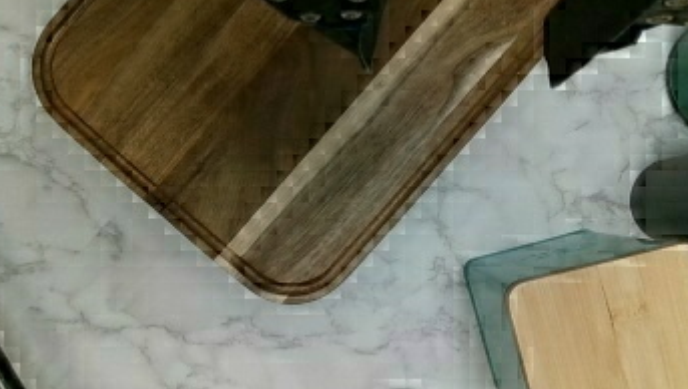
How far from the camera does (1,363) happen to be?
0.432 meters

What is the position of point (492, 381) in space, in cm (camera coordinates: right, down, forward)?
(12.1, 15.3, 50.9)

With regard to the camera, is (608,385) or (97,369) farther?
(97,369)

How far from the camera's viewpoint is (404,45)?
490 mm

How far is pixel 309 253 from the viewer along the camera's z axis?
49.4cm

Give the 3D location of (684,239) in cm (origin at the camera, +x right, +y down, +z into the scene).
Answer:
(24.5, 3.2, 44.7)

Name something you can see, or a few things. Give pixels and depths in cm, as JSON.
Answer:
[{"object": "board", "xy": [289, 117], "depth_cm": 49.2}]

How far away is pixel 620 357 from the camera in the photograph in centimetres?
36.6

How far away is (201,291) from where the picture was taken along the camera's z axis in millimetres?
509

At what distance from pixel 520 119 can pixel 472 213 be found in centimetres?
8.6

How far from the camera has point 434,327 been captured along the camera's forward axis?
50.8 centimetres

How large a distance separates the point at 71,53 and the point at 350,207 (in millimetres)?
255

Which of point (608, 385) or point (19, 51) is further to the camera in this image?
point (19, 51)

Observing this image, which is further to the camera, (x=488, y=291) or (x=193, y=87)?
(x=193, y=87)

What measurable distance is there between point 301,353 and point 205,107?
8.45 inches

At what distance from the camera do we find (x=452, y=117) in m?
0.492

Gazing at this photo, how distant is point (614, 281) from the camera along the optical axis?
0.365 m

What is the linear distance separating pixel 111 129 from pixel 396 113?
0.227 meters
